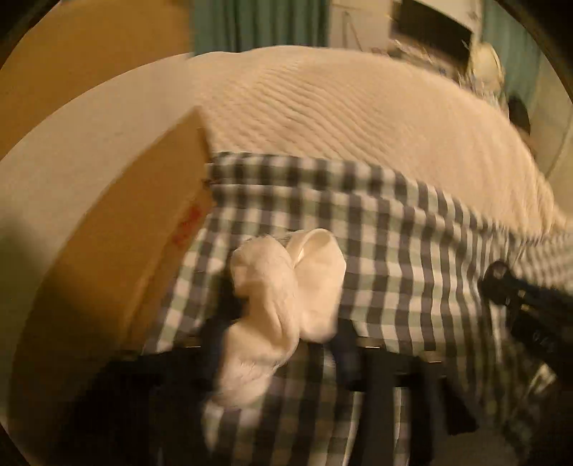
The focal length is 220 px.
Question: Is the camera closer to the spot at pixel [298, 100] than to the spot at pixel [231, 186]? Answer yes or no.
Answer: No

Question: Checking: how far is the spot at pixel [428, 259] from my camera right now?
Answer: Approx. 11.5 cm

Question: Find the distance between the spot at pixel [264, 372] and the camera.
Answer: Approx. 9.0 cm

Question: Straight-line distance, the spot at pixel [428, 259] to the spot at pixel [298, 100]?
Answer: Approx. 17.0 cm

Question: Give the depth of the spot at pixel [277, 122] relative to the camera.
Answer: Approx. 16.5 cm

